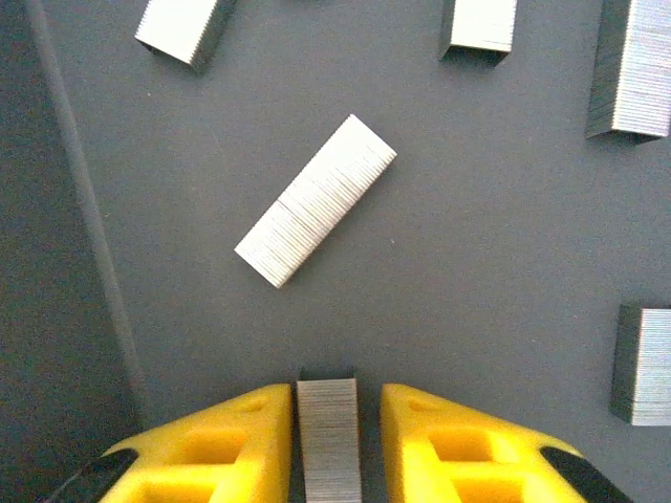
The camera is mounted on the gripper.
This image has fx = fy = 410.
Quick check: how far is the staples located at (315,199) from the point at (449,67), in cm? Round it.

4 cm

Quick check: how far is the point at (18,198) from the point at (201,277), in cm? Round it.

4 cm

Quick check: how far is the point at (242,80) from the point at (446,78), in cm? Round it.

4 cm

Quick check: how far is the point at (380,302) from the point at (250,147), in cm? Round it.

4 cm

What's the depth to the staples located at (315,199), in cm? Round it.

8 cm

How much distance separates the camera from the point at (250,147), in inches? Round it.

3 in

